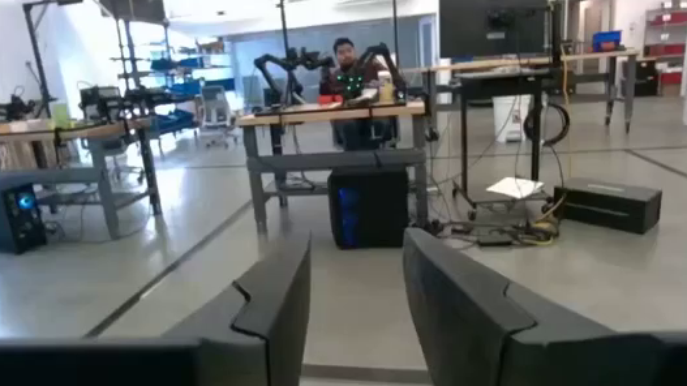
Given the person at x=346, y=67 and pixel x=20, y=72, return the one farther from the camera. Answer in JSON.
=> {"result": "pixel x=20, y=72"}
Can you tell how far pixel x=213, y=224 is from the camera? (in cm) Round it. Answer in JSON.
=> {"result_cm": 316}
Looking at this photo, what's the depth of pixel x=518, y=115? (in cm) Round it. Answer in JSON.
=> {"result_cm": 498}
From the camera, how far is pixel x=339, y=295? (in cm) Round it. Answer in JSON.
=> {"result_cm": 212}
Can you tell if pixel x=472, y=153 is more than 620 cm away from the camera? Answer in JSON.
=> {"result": false}
